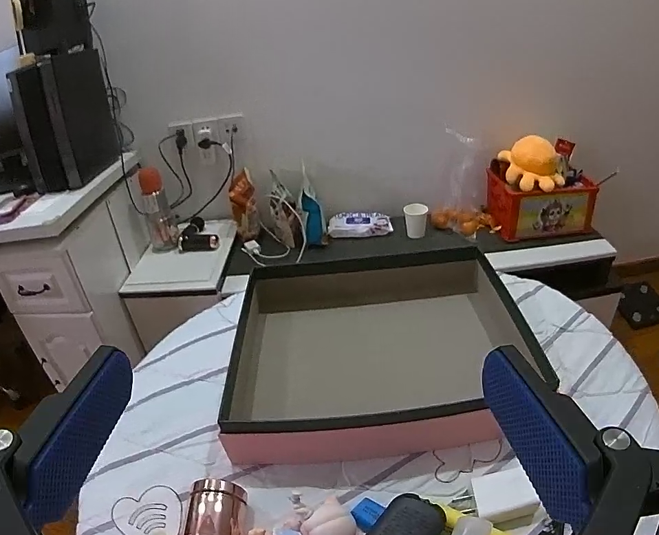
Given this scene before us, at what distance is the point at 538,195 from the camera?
112.4 cm

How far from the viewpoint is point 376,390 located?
401 millimetres

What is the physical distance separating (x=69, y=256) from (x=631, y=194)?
6.269ft

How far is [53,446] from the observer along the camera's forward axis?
0.07 metres

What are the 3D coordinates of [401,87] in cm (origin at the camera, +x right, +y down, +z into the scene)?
(22.3, -53.7, 118.5)

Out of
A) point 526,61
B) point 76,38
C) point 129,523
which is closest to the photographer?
point 129,523

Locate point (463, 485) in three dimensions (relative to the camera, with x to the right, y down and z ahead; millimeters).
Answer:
(111, 179, 302)

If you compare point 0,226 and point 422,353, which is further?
point 0,226

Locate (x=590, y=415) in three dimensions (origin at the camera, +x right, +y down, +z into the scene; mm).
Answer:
(247, 145, 329)

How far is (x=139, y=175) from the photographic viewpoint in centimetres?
113.9

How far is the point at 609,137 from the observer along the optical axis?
4.117 feet

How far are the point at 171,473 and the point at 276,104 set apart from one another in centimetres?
111.6

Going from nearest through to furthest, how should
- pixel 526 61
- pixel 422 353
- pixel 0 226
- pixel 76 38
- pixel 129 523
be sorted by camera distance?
pixel 129 523
pixel 422 353
pixel 0 226
pixel 76 38
pixel 526 61

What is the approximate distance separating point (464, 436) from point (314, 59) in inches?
44.16

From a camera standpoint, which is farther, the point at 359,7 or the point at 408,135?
the point at 408,135

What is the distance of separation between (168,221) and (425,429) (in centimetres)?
112.1

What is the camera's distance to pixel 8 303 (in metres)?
0.92

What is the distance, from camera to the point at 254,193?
1.34 m

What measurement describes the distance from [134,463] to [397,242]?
3.393ft

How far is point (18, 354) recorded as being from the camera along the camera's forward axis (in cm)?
147.3

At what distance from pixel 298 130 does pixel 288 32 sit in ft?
1.00

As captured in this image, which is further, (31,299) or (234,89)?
(234,89)

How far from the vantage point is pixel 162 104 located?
47.30 inches
